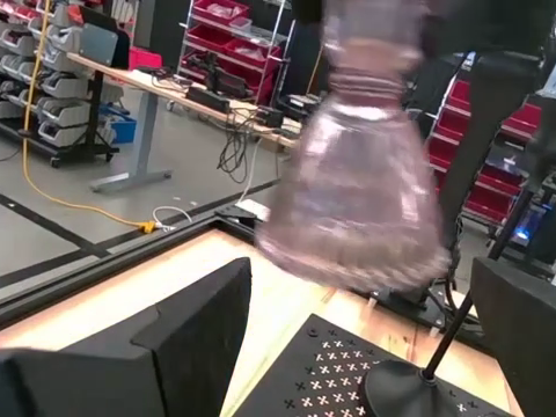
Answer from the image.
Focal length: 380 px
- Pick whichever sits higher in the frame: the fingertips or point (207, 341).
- the fingertips
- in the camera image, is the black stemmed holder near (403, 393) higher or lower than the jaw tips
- lower
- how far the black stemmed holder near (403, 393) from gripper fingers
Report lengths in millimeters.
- 164 mm
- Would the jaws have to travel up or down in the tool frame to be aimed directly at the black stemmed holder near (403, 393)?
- down
